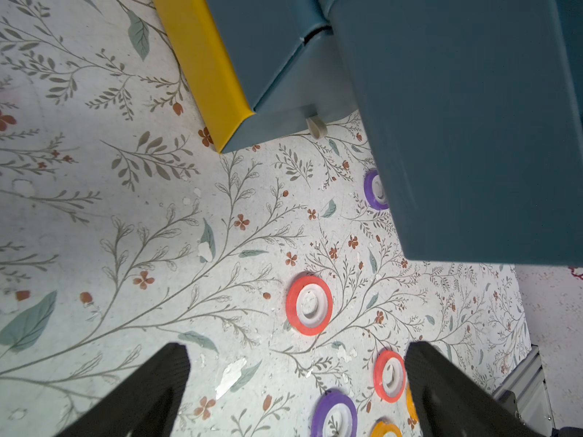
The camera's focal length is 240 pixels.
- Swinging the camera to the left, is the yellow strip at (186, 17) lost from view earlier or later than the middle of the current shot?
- Later.
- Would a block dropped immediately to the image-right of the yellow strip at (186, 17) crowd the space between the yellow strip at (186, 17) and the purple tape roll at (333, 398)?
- Yes.
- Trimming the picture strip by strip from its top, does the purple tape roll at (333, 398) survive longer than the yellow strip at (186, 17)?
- Yes.
